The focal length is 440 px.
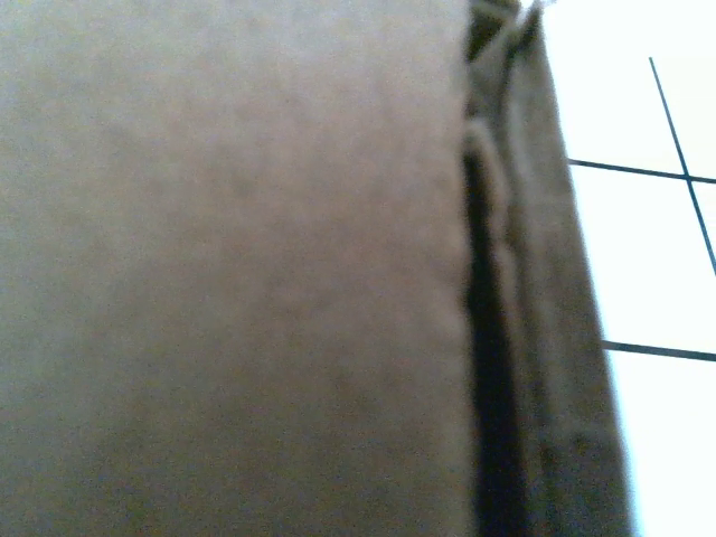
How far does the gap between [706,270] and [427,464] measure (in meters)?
0.212

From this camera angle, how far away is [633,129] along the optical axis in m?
0.248

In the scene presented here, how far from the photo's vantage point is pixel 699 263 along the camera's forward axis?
0.212 meters

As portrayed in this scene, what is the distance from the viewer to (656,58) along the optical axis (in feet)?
0.911

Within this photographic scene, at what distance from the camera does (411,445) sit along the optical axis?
75mm

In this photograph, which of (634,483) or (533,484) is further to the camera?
(634,483)

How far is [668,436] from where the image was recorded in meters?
0.173

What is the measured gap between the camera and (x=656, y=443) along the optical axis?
172mm

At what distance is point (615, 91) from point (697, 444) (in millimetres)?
198

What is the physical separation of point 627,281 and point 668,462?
0.078 meters

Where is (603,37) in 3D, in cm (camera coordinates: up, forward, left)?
(15.2, 28.2, -15.9)

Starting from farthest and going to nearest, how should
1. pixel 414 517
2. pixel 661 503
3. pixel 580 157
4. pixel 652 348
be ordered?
1. pixel 580 157
2. pixel 652 348
3. pixel 661 503
4. pixel 414 517

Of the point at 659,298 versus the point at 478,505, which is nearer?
the point at 478,505

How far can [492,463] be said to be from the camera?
0.226ft

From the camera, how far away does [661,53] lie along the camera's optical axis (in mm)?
281

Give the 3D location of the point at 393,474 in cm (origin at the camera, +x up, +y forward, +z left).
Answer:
(-3.1, 6.7, -0.5)

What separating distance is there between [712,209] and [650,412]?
0.122 metres

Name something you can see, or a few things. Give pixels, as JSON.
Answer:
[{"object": "paper box", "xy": [224, 269]}]
